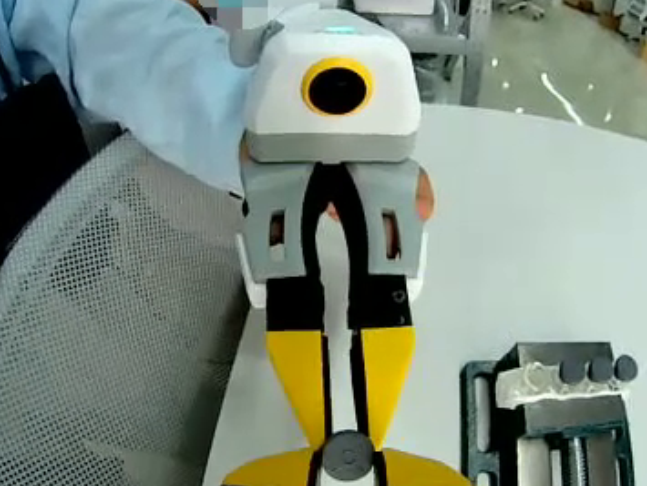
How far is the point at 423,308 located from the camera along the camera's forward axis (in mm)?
298

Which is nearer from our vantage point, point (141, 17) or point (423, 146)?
point (141, 17)

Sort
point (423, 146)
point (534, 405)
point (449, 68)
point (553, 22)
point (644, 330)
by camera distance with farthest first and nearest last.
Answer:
point (553, 22)
point (449, 68)
point (423, 146)
point (644, 330)
point (534, 405)

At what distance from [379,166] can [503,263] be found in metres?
0.20

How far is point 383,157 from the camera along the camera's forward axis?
171 millimetres

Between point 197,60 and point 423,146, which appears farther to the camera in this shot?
point 423,146

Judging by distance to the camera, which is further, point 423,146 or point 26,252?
point 423,146

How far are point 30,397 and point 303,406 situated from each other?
190 mm

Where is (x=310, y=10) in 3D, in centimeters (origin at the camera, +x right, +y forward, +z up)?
(-0.7, 15.2, 10.6)

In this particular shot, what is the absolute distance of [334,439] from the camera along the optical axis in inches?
4.43

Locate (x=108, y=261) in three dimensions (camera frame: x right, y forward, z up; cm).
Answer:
(-15.8, 25.1, -1.2)

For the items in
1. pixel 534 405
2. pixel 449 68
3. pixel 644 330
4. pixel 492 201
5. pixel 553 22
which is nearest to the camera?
pixel 534 405

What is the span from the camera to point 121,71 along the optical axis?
0.738ft

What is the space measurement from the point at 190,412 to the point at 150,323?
3.07 inches

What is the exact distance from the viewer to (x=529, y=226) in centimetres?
34.7

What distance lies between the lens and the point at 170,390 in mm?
268

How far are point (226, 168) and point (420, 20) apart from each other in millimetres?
966

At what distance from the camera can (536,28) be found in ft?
9.87

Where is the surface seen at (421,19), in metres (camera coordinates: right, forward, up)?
(0.270, 0.941, 0.646)

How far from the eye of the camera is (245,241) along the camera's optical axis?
0.523 feet

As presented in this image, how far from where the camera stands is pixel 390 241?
0.16 m

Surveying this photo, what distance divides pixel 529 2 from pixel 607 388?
4471 millimetres

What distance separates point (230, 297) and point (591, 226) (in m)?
0.37
